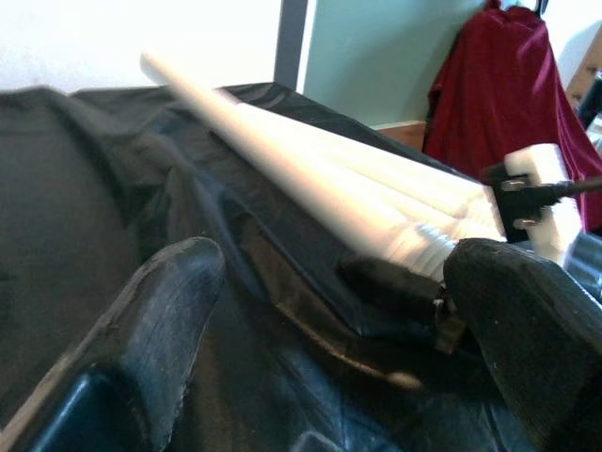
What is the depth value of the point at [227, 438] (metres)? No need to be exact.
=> Its depth is about 0.17 metres.
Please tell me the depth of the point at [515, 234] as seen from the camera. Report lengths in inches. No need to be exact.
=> Around 8 inches.
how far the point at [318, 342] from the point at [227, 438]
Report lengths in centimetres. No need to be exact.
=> Around 8 centimetres, point to point.
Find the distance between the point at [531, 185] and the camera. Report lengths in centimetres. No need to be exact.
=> The depth is 19 centimetres.
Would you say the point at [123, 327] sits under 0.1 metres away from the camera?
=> Yes.
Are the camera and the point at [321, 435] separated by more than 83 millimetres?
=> Yes.
